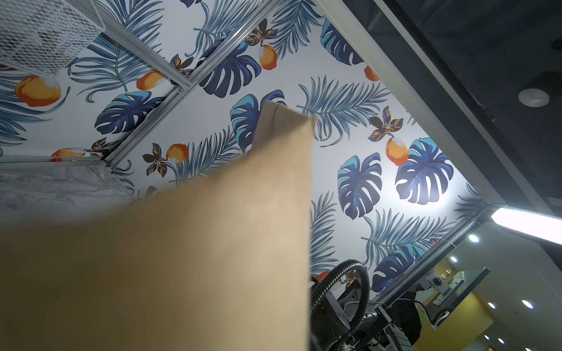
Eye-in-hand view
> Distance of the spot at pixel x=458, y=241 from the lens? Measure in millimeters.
About 668 millimeters
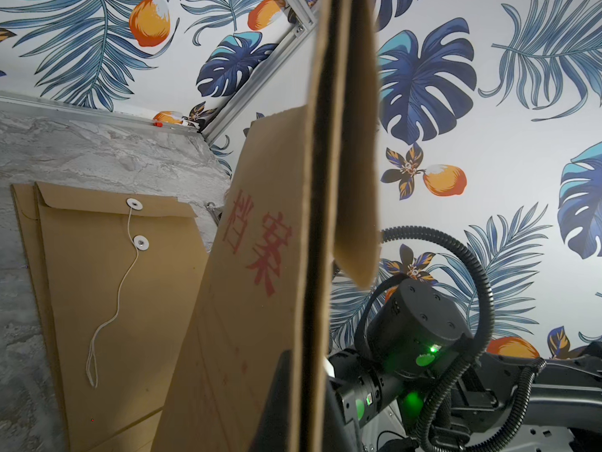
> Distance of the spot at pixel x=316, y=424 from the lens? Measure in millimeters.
About 67 millimeters
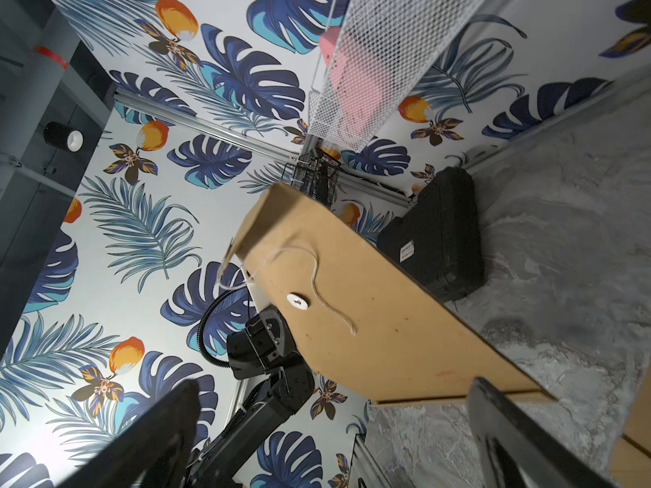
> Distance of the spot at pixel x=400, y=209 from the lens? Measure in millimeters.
About 988 millimeters
